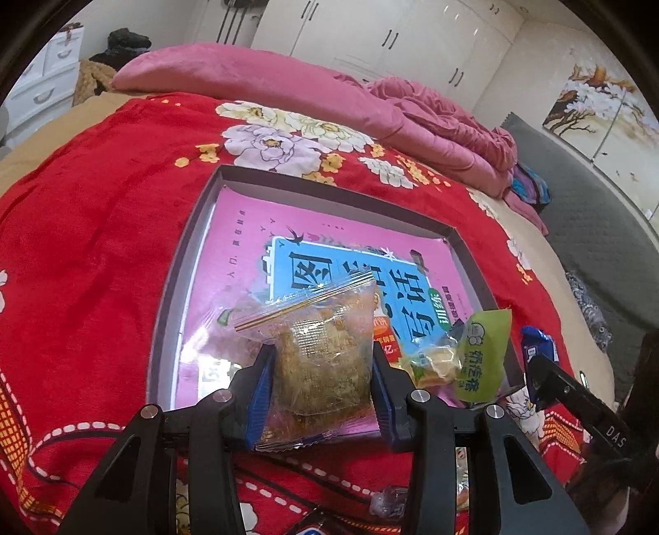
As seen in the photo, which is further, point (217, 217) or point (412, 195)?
point (412, 195)

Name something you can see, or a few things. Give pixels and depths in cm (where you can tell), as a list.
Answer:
- grey tray [329, 194]: 26.0 cm
- orange packet [385, 333]: 16.2 cm
- red flowered blanket [90, 231]
- green packet [486, 354]: 15.5 cm

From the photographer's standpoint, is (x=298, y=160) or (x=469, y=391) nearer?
(x=469, y=391)

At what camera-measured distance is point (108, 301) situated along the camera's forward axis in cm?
12.5

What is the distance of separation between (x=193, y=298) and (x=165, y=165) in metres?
0.177

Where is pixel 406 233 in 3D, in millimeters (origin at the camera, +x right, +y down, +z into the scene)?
(101, -60, 299)

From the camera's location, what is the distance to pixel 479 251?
0.343m

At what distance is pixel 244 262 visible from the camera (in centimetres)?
19.0

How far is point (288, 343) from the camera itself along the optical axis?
9.7 cm

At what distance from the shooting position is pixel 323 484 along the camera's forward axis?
0.113 m

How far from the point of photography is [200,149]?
253 millimetres

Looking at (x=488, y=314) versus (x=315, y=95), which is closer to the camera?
(x=488, y=314)

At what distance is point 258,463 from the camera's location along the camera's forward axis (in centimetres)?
11.0

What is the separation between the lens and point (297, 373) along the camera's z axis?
0.308 feet

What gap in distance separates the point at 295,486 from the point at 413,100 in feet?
3.114

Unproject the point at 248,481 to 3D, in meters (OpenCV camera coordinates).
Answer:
(-0.041, 0.108, 0.101)

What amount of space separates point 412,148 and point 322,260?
0.549m

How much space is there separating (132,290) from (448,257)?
33.6 cm
